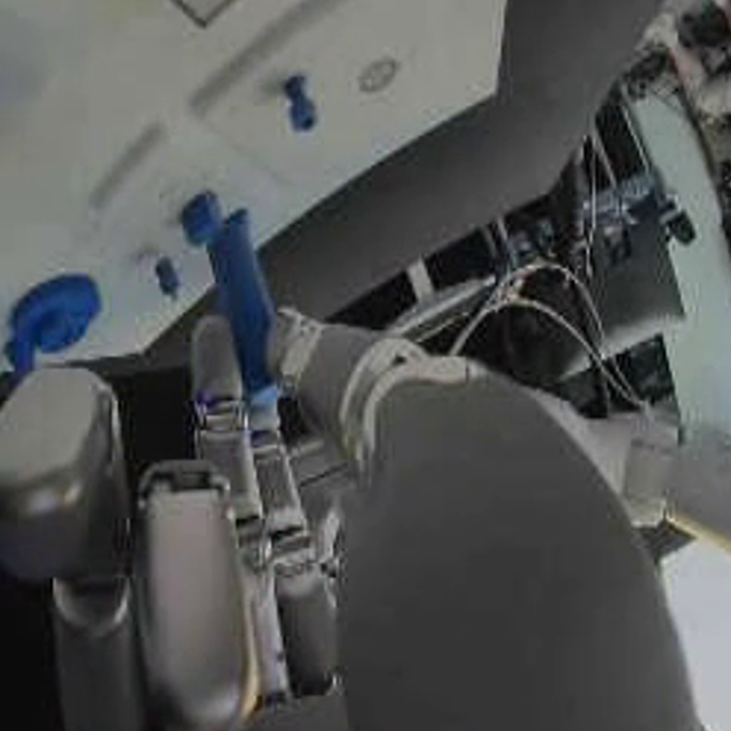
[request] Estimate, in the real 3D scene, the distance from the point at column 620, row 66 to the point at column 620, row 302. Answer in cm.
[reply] From the point at column 620, row 66 to the point at column 620, row 302 it is 134.3 cm.
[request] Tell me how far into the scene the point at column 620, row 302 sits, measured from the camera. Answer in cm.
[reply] Measured from the camera, the point at column 620, row 302 is 140.5 cm away.
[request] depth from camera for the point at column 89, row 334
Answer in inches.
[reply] The distance between the lens and the point at column 89, row 334 is 11.1 in.
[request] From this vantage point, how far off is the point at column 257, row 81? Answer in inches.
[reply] The depth of the point at column 257, row 81 is 6.7 in.
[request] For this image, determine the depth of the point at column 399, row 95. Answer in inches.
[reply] The point at column 399, row 95 sits 9.3 in from the camera.
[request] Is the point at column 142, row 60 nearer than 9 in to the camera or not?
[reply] Yep.
